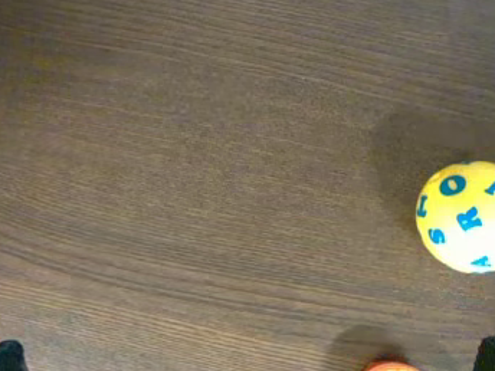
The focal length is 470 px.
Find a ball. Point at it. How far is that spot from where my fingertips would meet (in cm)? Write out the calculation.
Where the fingertips would meet: at (251, 364), depth ~ 9.5 cm
Ball: at (477, 213), depth ~ 24.9 cm
Ahead = object depth - fingertip depth = 24.9 - 9.5 = 15.4 cm
Right of the fingertips ~ 11.9 cm
Down from the fingertips ~ -2.6 cm
Total distance = sqrt(ahead**2 + right**2 + down**2) = sqrt(15.4**2 + 11.9**2 + (-2.6)**2) = 19.6 cm
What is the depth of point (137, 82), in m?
0.34
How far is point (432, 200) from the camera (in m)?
0.27
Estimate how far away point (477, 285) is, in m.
0.30
